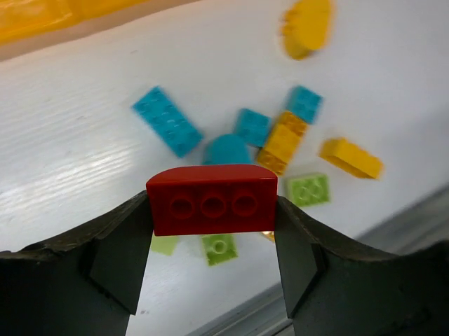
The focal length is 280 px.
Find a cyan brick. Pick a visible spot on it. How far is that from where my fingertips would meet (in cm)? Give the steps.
Where the fingertips would meet: pixel (213, 201), depth ≈ 14.9 cm
Cyan brick: pixel (155, 106), depth ≈ 24.6 cm
Forward = object depth - fingertip depth = 24.6 - 14.9 = 9.7 cm
Right of the fingertips ≈ -5.6 cm
Down from the fingertips ≈ -7.4 cm
Straight-line distance = √(forward² + right² + down²) = √(9.7² + (-5.6)² + (-7.4)²) = 13.4 cm
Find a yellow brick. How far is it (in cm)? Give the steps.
Pixel: (267, 160)
Edge pixels: (258, 154), (284, 171)
Span in pixels = √((284 - 258)² + (171 - 154)²) = 31 px
Real span ≈ 3.2 cm
Distance from the camera = focal length · real span / span in pixels = 280 · 3.2 / 31 = 28.9 cm
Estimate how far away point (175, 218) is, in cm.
14.1
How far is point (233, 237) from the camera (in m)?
0.29
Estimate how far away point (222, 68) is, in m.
0.28
